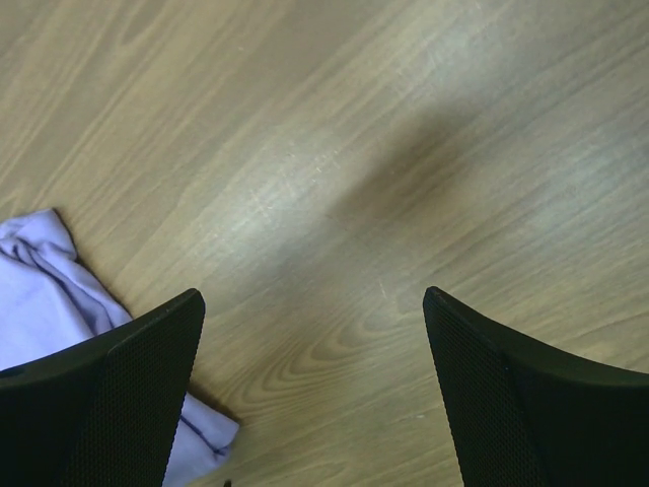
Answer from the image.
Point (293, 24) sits 19.2 cm from the camera.
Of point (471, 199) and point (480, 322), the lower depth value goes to point (480, 322).
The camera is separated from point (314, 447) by 27.3 cm.
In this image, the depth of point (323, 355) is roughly 24.7 cm.
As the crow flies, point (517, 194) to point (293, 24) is 13.6 cm.
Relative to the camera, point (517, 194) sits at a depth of 19.0 cm.
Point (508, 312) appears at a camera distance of 20.9 cm.
